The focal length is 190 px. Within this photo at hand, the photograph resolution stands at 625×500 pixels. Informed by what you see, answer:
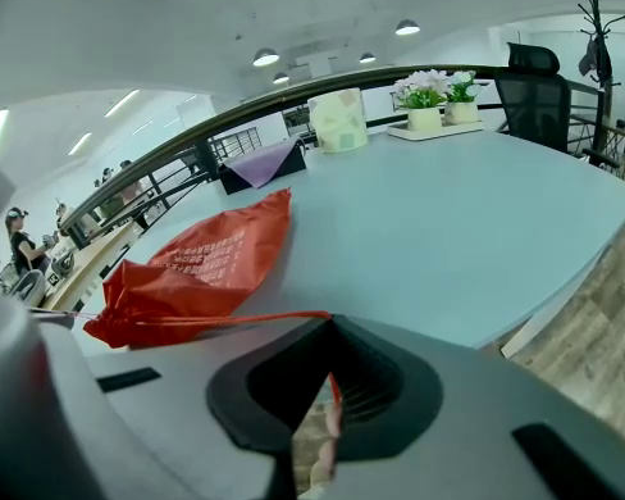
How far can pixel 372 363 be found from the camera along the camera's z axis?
78mm

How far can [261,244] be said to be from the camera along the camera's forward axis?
8.59 inches

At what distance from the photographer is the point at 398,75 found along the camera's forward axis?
1.883ft

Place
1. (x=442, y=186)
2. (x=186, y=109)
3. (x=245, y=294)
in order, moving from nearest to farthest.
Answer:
(x=245, y=294)
(x=442, y=186)
(x=186, y=109)

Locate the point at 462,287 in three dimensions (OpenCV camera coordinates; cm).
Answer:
(12.4, 3.6, 13.4)

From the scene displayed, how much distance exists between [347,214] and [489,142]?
1.531 ft

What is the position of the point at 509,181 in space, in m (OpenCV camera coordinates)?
(0.315, -0.100, 0.204)

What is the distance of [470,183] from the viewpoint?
0.232 metres

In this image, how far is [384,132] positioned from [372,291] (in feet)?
2.375

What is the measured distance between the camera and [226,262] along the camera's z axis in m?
0.210

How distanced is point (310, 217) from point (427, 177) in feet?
0.710

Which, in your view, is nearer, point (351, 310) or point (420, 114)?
point (351, 310)

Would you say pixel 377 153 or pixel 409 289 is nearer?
pixel 409 289

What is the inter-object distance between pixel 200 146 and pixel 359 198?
0.863m

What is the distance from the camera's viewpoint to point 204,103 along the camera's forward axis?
374.6 cm

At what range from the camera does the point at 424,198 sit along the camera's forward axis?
244mm

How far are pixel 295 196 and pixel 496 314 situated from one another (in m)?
0.355

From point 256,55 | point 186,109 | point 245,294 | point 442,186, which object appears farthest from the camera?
point 186,109

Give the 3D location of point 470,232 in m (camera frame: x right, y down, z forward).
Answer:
(0.172, -0.014, 0.170)

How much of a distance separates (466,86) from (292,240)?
674 mm

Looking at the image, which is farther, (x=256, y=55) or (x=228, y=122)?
(x=256, y=55)

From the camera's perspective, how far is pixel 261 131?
5.708m

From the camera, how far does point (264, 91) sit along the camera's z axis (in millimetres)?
4815
